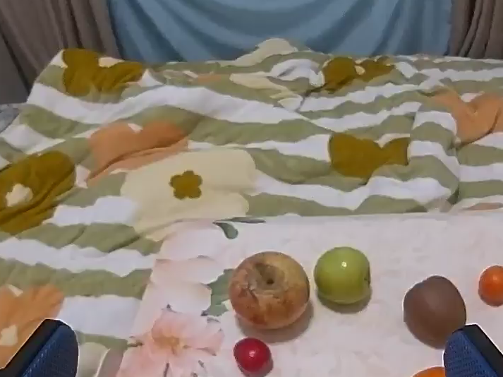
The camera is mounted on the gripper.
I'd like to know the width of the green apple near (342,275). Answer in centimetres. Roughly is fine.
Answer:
5 cm
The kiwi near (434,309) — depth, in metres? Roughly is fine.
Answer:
0.35 m
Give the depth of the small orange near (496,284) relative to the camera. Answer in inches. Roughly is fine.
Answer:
15 in
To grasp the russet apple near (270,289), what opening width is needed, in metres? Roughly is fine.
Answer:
0.07 m
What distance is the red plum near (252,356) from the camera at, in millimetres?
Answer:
354 mm
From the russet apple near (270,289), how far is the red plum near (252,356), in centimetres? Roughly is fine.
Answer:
6 cm
